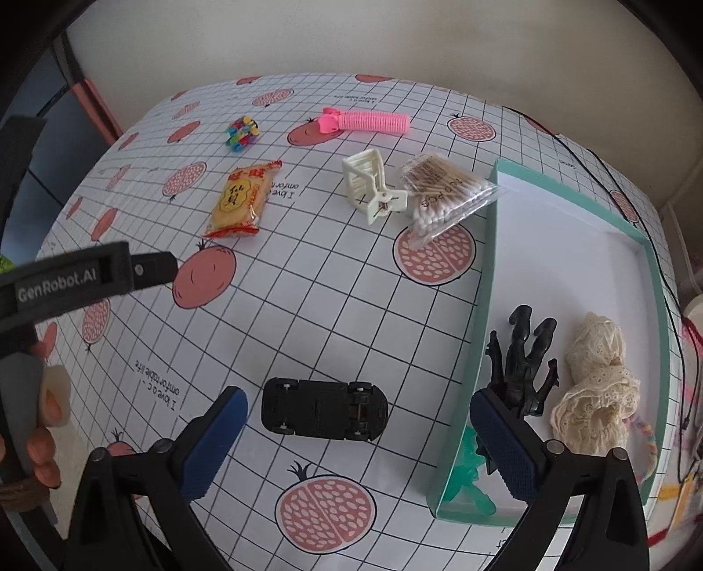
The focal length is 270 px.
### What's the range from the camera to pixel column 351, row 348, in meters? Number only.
0.183

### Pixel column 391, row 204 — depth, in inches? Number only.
7.7

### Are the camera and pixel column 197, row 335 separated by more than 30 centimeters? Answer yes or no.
No.

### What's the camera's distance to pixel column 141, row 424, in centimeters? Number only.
16.9

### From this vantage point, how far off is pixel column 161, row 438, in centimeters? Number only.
16.5

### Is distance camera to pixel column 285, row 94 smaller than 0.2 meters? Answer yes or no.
No.

